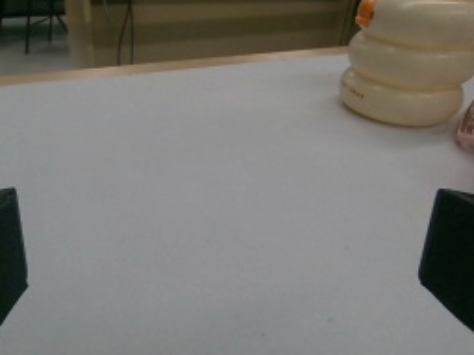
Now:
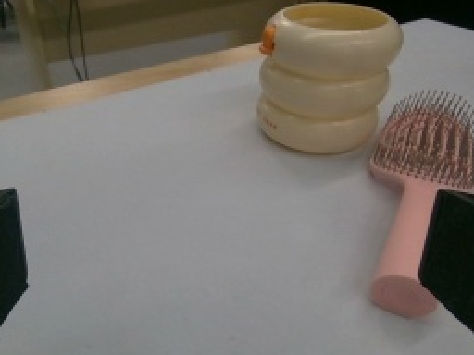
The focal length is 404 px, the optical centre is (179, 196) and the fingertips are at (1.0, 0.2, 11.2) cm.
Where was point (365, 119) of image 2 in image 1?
[454, 94]
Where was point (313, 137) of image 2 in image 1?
[403, 107]
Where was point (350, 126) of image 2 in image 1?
[439, 100]
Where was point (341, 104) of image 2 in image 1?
[433, 75]
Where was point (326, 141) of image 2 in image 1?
[415, 112]
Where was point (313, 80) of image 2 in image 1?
[408, 48]
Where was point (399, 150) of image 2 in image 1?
out of view
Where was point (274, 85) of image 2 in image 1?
[365, 57]
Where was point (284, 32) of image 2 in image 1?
[383, 1]
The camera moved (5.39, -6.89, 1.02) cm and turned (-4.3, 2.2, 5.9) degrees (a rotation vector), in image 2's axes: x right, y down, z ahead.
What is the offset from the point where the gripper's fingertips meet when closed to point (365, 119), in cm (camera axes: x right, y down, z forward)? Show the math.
In image 1: (454, 94)
Lens distortion: small
Without the rotation = (454, 94) rotated by (4.3, -2.2, -5.9) degrees = (425, 37)
Shift in y = 37 - 119 = -82 px
Pixels from centre = 37 - 196 = -159 px
Depth = (focal length * move down - pixels from centre * move ahead) / shift = (404 * (-6.89) - (-159) * 1.02) / (-82) = (-2783.56 - (-162.18)) / (-82) = -2621.38 / (-82) = 32.0 cm
Right of the camera = (x - centre x) * depth / focal length = (365 - 179) * 32.0 / 404 = 14.7 cm
Down from the camera = (y - centre y) * depth / focal length = (119 - 196) * 32.0 / 404 = -6.1 cm
From the fingertips = (right, down, depth) - fingertips = (14.7, -6.1, 32.0) - (1.0, 0.2, 11.2) = (13.7, -6.3, 20.8) cm
Between the fingers? no
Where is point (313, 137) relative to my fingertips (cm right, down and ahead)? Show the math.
In image 1: (403, 107)
Lens distortion: small
Without the rotation = (403, 107) rotated by (4.3, -2.2, -5.9) degrees = (376, 55)
Shift in y = 55 - 137 = -82 px
Pixels from centre = 55 - 196 = -141 px
Depth = (focal length * move down - pixels from centre * move ahead) / shift = (404 * (-6.89) - (-141) * 1.02) / (-82) = (-2783.56 - (-143.82)) / (-82) = -2639.74 / (-82) = 32.2 cm
Right of the camera = (x - centre x) * depth / focal length = (313 - 179) * 32.2 / 404 = 10.7 cm
Down from the camera = (y - centre y) * depth / focal length = (137 - 196) * 32.2 / 404 = -4.7 cm
From the fingertips = (right, down, depth) - fingertips = (10.7, -4.7, 32.2) - (1.0, 0.2, 11.2) = (9.7, -4.9, 21.0) cm
Between the fingers? no
